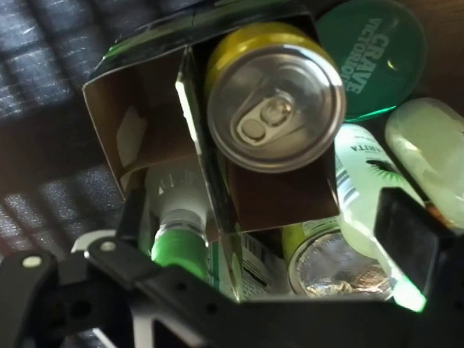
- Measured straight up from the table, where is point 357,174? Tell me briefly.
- It's 0.072 m up.
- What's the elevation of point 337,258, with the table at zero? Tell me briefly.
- Its height is 0.056 m.
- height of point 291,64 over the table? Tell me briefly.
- Its height is 0.142 m.
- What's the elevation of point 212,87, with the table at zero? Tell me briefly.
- Its height is 0.143 m.
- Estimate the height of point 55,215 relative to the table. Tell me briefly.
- Its height is 0.000 m.
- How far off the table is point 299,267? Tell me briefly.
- Its height is 0.056 m.
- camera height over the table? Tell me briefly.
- The camera is at 0.299 m.
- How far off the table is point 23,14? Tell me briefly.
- Its height is 0.000 m.
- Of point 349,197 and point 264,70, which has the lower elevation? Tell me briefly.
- It's point 349,197.
